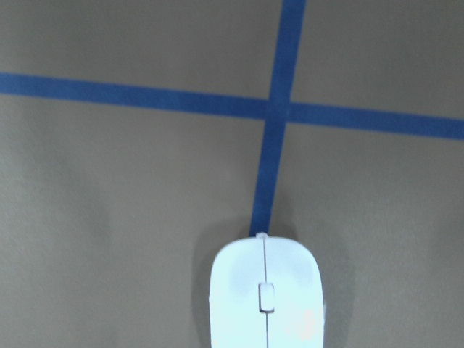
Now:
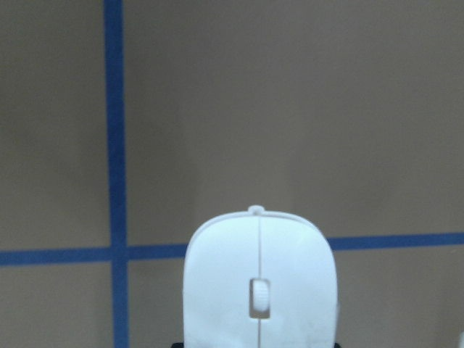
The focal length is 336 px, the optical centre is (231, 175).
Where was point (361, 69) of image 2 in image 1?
out of view
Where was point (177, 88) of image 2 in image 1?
out of view
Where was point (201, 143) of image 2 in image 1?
out of view
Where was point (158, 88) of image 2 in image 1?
out of view
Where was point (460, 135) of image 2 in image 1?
out of view
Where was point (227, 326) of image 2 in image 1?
out of view
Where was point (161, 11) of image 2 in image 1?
out of view
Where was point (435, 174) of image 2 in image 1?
out of view
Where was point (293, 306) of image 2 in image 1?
out of view
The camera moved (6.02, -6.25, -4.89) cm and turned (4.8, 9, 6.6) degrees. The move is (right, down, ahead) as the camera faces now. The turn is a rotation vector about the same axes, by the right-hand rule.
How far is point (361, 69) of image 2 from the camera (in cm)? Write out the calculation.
In image 1: out of view, so can't triangulate
Depth by eye ≈ 20.7 cm
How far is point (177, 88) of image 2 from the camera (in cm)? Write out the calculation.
In image 1: out of view, so can't triangulate
Depth by eye ≈ 19.4 cm
